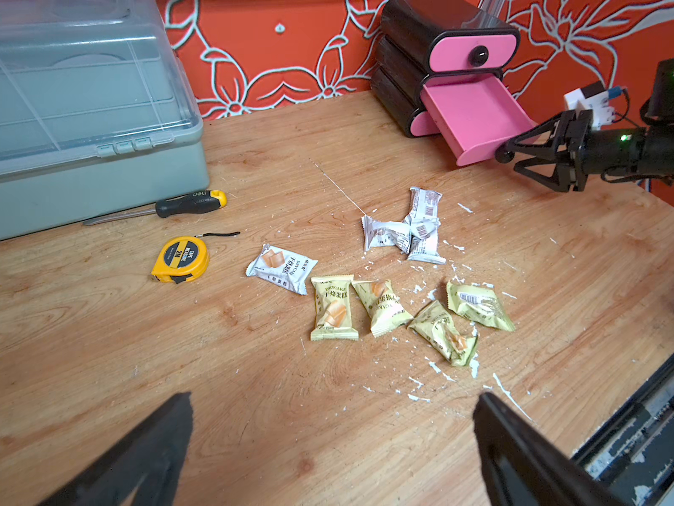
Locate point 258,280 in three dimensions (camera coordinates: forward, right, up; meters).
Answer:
(0.367, -0.104, -0.033)

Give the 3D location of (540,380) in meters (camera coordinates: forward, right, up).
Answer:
(0.325, 0.225, -0.132)

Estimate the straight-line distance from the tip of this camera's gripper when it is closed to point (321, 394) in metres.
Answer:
0.218

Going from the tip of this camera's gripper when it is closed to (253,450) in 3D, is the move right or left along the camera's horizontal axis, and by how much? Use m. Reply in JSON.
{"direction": "left", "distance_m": 0.075}

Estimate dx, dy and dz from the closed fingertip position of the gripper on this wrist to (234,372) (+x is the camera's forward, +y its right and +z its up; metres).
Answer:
(0.203, -0.107, -0.070)

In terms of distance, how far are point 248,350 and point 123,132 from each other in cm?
29.1

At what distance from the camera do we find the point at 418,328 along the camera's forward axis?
33.8cm

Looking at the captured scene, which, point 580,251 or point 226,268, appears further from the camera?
point 580,251

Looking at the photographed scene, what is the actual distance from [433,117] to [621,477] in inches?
19.85

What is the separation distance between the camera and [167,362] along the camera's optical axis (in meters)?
0.300

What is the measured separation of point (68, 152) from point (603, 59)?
96.5 cm

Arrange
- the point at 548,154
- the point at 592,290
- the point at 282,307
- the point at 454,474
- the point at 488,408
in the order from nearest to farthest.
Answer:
1. the point at 488,408
2. the point at 454,474
3. the point at 282,307
4. the point at 592,290
5. the point at 548,154

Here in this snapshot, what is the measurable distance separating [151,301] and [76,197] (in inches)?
6.82

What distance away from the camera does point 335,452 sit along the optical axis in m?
0.269

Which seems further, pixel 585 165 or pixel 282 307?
pixel 585 165

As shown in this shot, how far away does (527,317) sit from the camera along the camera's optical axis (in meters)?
0.369

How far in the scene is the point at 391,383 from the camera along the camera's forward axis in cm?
30.9

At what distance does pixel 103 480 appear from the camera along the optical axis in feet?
0.209

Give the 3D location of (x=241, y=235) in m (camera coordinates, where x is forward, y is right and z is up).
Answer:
(0.406, -0.139, 0.025)

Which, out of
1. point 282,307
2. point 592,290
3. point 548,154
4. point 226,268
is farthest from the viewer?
point 548,154

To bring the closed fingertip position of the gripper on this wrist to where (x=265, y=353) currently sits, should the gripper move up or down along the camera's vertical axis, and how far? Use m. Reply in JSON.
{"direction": "down", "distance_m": 0.056}

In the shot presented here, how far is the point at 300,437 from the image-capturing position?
0.896 feet

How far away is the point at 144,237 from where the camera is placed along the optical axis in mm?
388

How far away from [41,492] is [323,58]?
0.749 meters

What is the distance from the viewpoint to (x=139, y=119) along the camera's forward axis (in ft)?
1.101

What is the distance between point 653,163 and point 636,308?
17.6 centimetres

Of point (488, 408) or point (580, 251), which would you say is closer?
point (488, 408)
